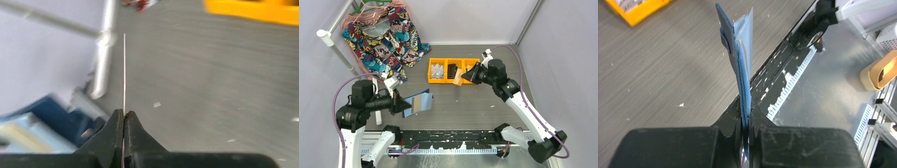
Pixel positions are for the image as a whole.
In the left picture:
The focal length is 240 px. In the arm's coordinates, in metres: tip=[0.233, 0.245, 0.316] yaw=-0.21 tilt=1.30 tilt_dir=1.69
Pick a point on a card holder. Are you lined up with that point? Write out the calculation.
Card holder: pixel (23, 128)
Where the gripper would land if lowered straight down: (285, 136)
Gap right in the image ~ -0.181 m
Gap up in the image ~ 0.006 m
Image right, in the arm's axes = (cos(yaw), sin(yaw)) = (cos(-0.21), sin(-0.21)) = (0.978, -0.208)
Image up, in the arm's axes = (-sin(yaw), cos(yaw)) = (0.208, 0.978)
Move = gap right * image right + gap up * image up = -0.181 * (0.978, -0.208) + 0.006 * (0.208, 0.978) = (-0.176, 0.044) m
Target = tip + move = (0.233, 0.245) + (-0.176, 0.044) = (0.057, 0.289) m
Distance to move = sqrt((-0.176)**2 + 0.044**2) = 0.181 m
Lined up (within 0.02 m)? 0.181 >= 0.02, so no
